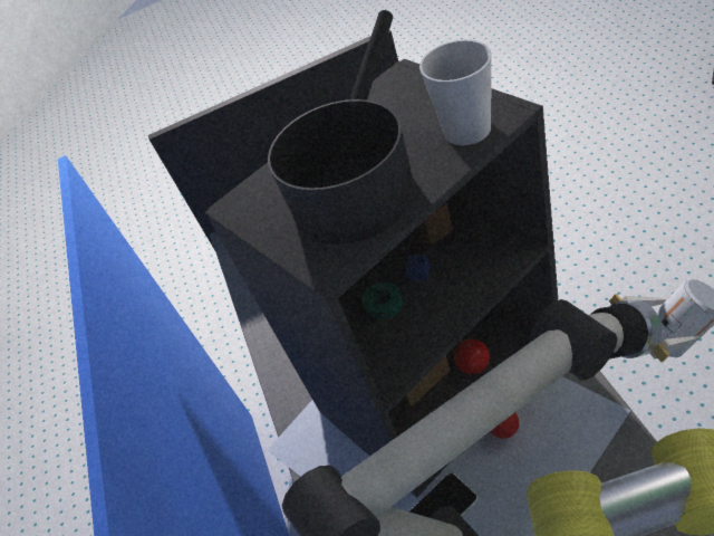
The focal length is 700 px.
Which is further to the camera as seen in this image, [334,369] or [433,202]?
[334,369]

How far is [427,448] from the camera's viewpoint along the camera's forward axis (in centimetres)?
80.6

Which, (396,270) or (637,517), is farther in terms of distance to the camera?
(396,270)

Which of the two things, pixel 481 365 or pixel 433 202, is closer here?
pixel 433 202

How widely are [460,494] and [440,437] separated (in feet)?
1.415

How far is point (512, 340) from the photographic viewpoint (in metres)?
1.367

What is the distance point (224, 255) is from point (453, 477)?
0.843 meters

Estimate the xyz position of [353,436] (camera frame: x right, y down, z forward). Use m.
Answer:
(-0.007, 0.307, 1.286)

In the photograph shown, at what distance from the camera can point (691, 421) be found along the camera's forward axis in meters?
2.012

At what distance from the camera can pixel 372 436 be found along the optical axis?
1.156 metres

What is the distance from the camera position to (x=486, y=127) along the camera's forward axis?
93.4 centimetres

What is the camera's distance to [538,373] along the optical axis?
2.902 feet

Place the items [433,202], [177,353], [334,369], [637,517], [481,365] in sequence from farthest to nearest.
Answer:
[177,353]
[481,365]
[334,369]
[433,202]
[637,517]

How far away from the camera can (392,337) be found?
3.621 feet

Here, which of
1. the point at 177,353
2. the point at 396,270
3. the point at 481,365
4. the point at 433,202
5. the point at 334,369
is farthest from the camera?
the point at 177,353

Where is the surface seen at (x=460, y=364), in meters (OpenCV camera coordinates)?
(0.192, 0.180, 1.311)

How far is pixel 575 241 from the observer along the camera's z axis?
8.397 feet

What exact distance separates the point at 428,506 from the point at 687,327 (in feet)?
1.671

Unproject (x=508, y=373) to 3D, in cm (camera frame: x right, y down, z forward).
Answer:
(18.8, 13.1, 87.7)

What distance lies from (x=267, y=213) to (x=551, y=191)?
6.627ft

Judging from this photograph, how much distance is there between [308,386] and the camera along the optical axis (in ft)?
4.248

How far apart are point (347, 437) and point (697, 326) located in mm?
641

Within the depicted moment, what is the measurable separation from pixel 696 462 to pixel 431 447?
297 millimetres
